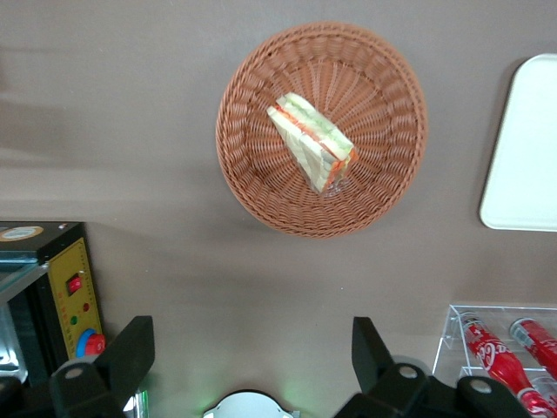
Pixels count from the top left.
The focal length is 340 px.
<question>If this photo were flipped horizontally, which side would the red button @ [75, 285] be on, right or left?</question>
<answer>right</answer>
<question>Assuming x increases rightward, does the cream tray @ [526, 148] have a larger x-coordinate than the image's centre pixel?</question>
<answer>yes</answer>
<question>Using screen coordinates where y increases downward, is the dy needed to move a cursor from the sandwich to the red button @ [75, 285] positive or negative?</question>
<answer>positive</answer>
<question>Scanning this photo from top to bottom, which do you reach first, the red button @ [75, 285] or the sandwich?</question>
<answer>the sandwich</answer>
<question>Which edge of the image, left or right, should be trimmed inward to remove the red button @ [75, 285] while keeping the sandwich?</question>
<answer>left</answer>
